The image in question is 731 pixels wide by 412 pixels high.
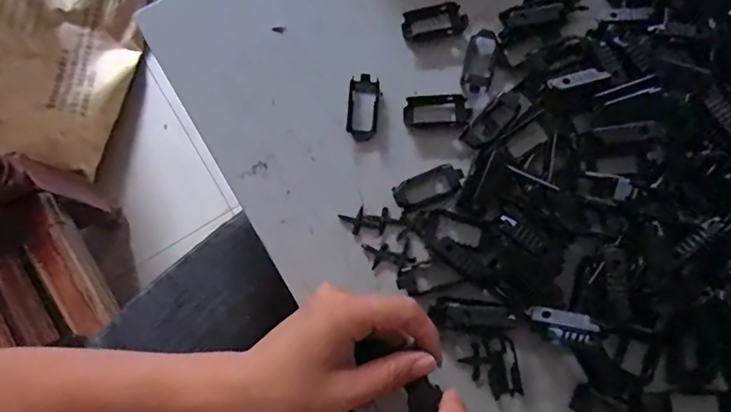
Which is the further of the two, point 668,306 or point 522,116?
point 522,116

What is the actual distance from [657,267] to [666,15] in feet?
0.615

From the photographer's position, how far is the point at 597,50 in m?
0.375

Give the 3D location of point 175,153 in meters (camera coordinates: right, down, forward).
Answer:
(-0.364, -0.101, 0.982)

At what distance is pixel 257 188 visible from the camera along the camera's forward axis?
374 mm

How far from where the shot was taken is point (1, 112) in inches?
34.31

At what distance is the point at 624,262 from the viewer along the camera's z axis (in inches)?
13.30

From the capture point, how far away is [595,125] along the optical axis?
1.181 ft

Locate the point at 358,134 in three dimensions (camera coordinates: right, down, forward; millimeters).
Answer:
(-5, -53, 378)

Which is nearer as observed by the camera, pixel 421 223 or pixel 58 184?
pixel 421 223

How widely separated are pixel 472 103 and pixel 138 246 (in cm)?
77.2

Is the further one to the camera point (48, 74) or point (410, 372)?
point (48, 74)

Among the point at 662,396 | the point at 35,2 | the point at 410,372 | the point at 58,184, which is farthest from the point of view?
the point at 35,2

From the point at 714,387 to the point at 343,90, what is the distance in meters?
0.322

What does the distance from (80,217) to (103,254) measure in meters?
0.082

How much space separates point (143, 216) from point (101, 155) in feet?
0.422

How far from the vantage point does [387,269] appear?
1.169 ft

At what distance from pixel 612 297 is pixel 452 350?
0.111 m

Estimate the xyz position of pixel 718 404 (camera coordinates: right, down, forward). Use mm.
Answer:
(228, 128, 330)

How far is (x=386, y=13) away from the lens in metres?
0.398

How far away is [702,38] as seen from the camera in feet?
1.212

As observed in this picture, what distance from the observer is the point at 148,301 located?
47.4 centimetres

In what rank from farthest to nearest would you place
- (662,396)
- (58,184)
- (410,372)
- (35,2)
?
1. (35,2)
2. (58,184)
3. (662,396)
4. (410,372)
